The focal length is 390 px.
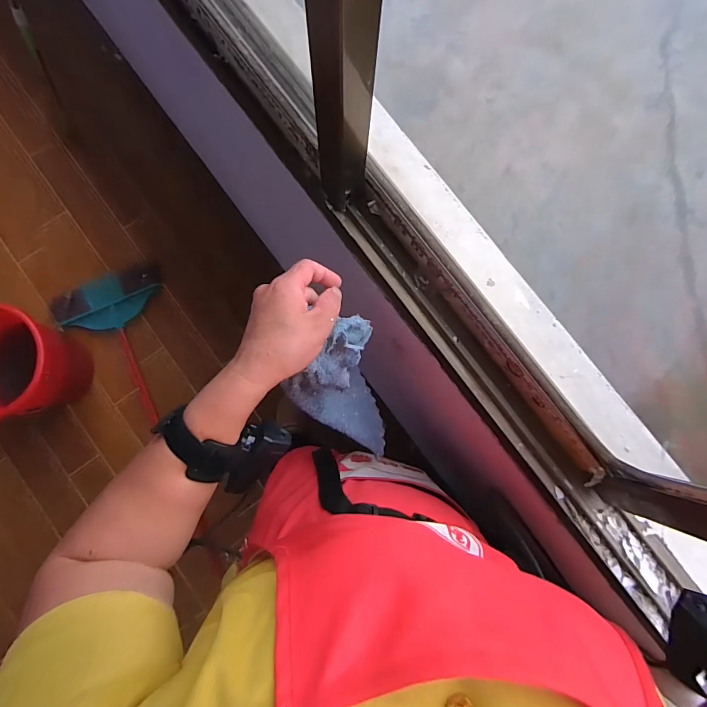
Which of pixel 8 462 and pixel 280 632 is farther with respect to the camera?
pixel 8 462

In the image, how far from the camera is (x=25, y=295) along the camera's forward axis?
4.329ft

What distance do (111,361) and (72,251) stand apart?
1.432 ft

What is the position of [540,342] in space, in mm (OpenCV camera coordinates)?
(211, -12, 440)

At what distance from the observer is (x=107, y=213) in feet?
4.495

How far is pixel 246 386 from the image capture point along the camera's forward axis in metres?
0.300

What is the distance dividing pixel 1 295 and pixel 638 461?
5.835ft

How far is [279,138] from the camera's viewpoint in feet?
1.433

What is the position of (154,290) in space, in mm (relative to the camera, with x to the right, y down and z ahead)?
(-679, -215, 1331)

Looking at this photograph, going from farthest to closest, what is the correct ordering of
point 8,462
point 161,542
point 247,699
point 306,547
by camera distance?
point 8,462, point 161,542, point 306,547, point 247,699

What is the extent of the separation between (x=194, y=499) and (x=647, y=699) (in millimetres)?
305

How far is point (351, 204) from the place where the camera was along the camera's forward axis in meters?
0.421

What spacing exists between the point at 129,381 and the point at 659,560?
1.413 meters

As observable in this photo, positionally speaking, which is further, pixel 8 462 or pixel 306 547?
pixel 8 462

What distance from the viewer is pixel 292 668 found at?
0.182m

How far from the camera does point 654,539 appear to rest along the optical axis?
16.00 inches

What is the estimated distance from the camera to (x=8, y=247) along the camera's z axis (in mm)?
1328

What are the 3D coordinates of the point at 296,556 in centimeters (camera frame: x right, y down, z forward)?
(-3.6, 13.0, 24.9)

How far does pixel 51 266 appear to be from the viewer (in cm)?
136.0

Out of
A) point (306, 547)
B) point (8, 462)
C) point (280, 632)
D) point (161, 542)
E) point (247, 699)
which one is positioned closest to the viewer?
point (247, 699)

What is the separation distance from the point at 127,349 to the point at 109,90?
1.031m

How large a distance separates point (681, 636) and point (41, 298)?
1.717 meters
